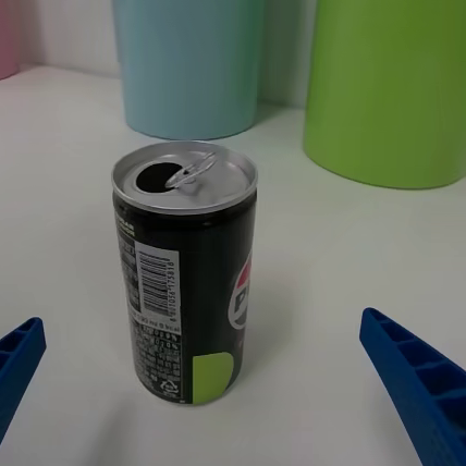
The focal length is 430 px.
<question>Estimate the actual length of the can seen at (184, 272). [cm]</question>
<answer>My estimate is 11.1 cm.</answer>
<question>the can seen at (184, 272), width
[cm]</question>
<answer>It measures about 4.8 cm.</answer>
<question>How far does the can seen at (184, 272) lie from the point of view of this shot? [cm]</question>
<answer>Roughly 14.3 cm.</answer>
